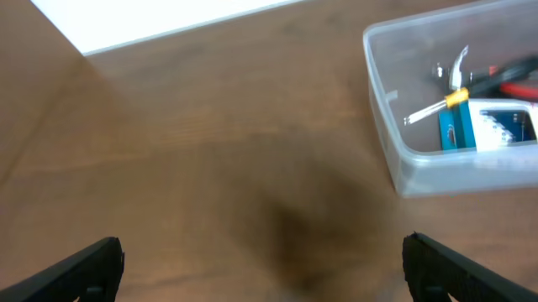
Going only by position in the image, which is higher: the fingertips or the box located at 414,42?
In the image, the box located at 414,42 appears higher than the fingertips.

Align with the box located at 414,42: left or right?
Pretty sure it's right.

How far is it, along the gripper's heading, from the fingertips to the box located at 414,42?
280mm in the pointing direction.

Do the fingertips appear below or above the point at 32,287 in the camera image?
The fingertips appear above the point at 32,287 in the camera image.

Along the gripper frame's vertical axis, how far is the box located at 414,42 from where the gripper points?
Go 47mm up.

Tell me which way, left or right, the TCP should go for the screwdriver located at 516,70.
For the screwdriver located at 516,70, it's right.

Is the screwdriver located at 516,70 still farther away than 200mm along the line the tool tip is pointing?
Yes.

